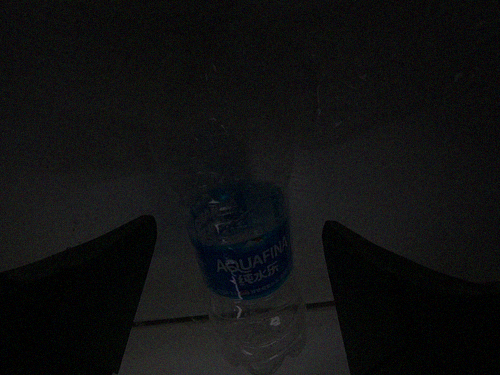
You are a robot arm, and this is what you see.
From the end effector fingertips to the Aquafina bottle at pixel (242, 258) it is 1.6 cm.
